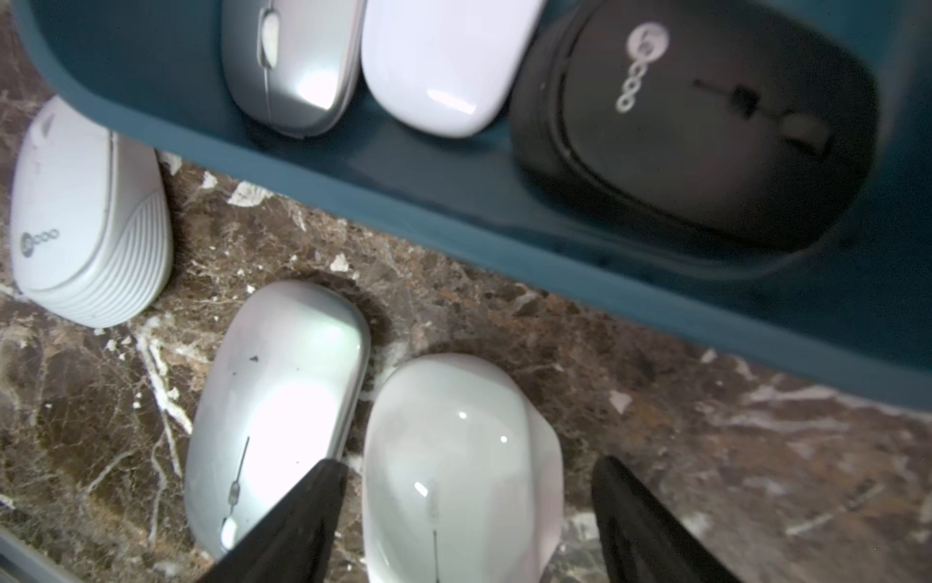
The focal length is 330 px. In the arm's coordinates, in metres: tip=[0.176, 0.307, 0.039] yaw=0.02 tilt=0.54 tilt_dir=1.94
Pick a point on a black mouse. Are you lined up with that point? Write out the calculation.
Black mouse: pixel (707, 115)
Spot straight below the gripper: (465, 475)
Offset right in the picture ≈ 0.061 m
Offset up in the picture ≈ 0.090 m
Picture right, in the arm's axes = (cos(yaw), sin(yaw)) = (cos(0.02), sin(0.02)) = (1.000, 0.020)
Picture up, in the arm's axes = (-sin(yaw), cos(yaw)) = (-0.020, 1.000)
Move = offset right · picture right + offset up · picture up = 0.061 · (1.000, 0.020) + 0.090 · (-0.020, 1.000) = (0.059, 0.091) m
New position = tip + move = (0.176, 0.307) + (0.059, 0.091) = (0.235, 0.398) m
Distance to move = √(0.059² + 0.091²) = 0.108 m
Lined up (within 0.02 m)? 0.108 ≥ 0.02, so no
